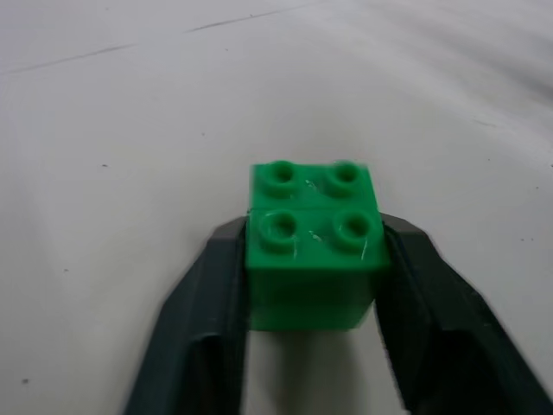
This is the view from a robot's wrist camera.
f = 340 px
[request] For this image, determine the depth of the surface at column 284, row 363. Use mm. Return JSON.
[reply] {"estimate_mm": 91}
[request] What distance separates the surface at column 225, row 261 from the camera? Use mm. Return JSON.
[reply] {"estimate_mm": 71}
[request] Quick one: depth of the surface at column 327, row 284? Use mm. Return JSON.
[reply] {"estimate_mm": 79}
[request] Along the viewing direction, how far away is the surface at column 335, row 247? Use mm. Return JSON.
[reply] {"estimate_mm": 76}
